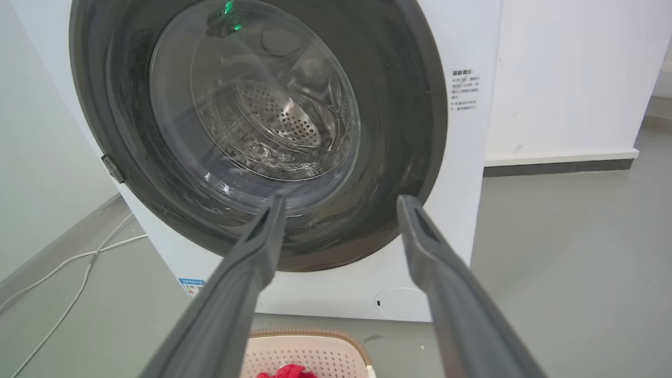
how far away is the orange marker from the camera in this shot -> Not in the image.
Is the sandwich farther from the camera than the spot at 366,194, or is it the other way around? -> Not in this picture.
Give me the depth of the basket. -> About 502 mm.
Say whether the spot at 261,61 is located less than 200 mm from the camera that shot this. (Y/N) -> N.
